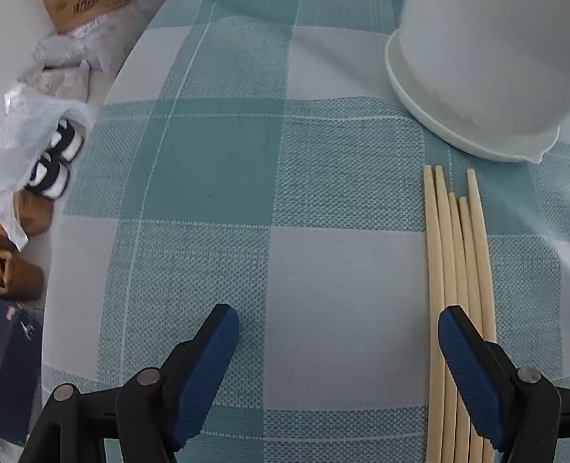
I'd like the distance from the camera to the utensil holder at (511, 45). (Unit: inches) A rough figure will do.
approximately 3 in

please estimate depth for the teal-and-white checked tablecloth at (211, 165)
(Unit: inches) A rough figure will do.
approximately 6 in

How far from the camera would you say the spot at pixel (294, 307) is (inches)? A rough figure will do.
approximately 5 in

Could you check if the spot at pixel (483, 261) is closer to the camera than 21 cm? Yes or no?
yes

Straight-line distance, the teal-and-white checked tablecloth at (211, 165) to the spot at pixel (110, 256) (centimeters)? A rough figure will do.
approximately 6 cm

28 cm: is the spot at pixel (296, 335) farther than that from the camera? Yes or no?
no

